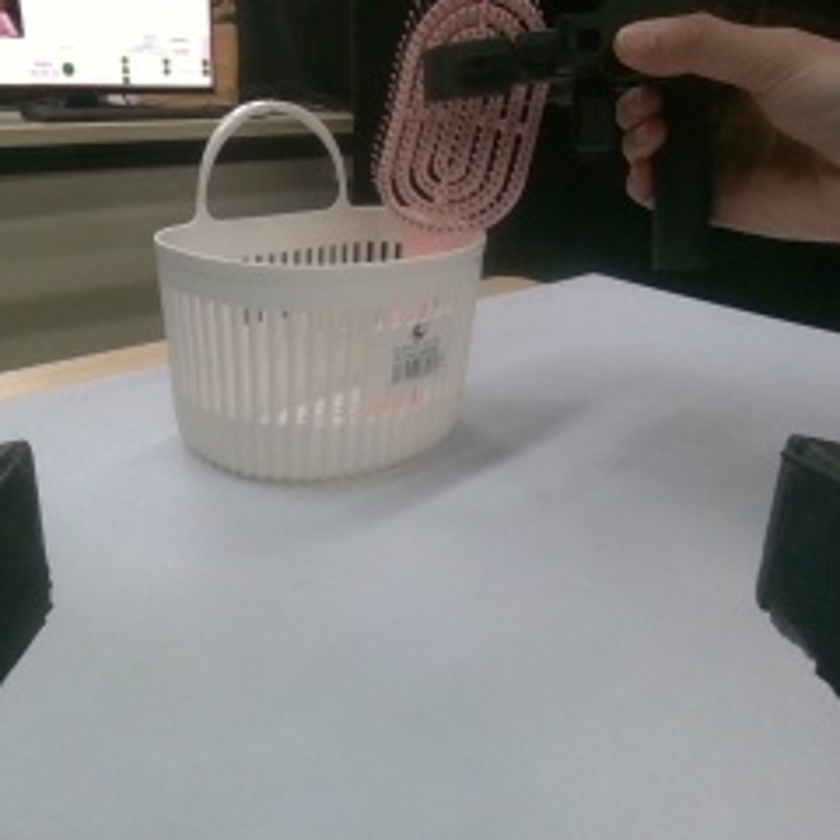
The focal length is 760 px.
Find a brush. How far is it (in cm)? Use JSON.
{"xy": [460, 145], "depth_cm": 35.1}
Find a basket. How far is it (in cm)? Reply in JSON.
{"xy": [320, 369], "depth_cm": 31.4}
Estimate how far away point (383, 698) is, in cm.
22.7
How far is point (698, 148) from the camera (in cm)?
32.3
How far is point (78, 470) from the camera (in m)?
0.35
